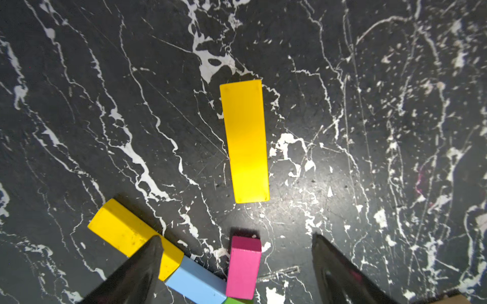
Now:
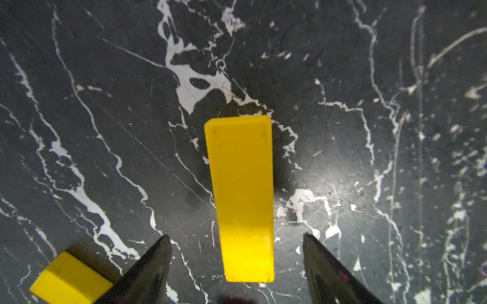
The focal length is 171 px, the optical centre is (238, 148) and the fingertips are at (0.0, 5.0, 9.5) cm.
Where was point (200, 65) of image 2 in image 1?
[215, 50]
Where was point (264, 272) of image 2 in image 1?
[263, 193]
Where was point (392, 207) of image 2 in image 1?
[347, 143]
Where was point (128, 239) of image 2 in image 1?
[161, 183]
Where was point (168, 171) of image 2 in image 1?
[192, 126]
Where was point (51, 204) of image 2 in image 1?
[106, 159]
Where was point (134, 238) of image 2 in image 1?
[166, 182]
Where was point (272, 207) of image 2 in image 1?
[266, 147]
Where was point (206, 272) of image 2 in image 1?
[220, 208]
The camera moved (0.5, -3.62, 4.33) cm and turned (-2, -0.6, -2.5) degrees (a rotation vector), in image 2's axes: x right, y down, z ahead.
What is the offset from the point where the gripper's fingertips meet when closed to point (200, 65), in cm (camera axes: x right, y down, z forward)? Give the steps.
In image 1: (215, 50)
Lens distortion: small, but non-square pixels can throw off triangulation
Depth by eye: about 8.0 cm
Right of the camera: about -1.8 cm
Down from the camera: about -3.6 cm
From the fingertips = (right, down, depth) - fingertips = (-1.8, -3.6, 8.0) - (0.0, 5.0, 9.5) = (-1.8, -8.6, -1.5) cm
Between the fingers? no
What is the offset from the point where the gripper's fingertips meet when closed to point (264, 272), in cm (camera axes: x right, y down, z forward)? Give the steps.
In image 1: (263, 193)
Lens distortion: small
Corrected for the turn = (263, 193) rotated by (2, 0.6, 2.5) degrees = (263, 188)
Parallax in y = 188 - 272 = -84 px
Pixels from centre = 188 - 148 = 40 px
Depth = (focal length * move down - pixels from centre * move ahead) / parallax = (171 * (-3.62) - 40 * 4.33) / (-84) = (-619.02 - 173.2) / (-84) = -792.22 / (-84) = 9.4 cm
Right of the camera: about 1.5 cm
Down from the camera: about 6.5 cm
From the fingertips = (right, down, depth) - fingertips = (1.5, 6.5, 9.4) - (0.0, 5.0, 9.5) = (1.5, 1.5, -0.1) cm
Between the fingers? maybe
